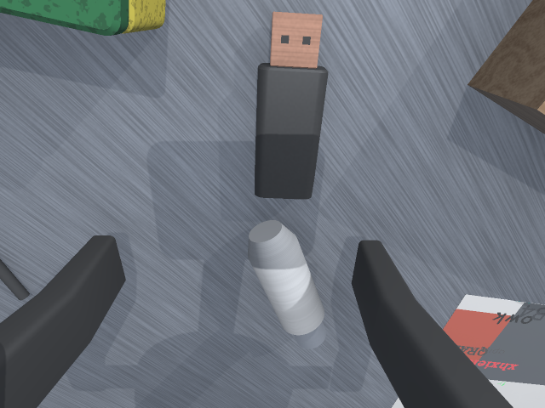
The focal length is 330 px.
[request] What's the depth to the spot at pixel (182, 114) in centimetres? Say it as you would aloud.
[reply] ten centimetres
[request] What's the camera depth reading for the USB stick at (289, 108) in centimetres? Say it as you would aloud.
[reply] nine centimetres
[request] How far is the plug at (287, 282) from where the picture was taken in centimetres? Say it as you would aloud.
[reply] eleven centimetres
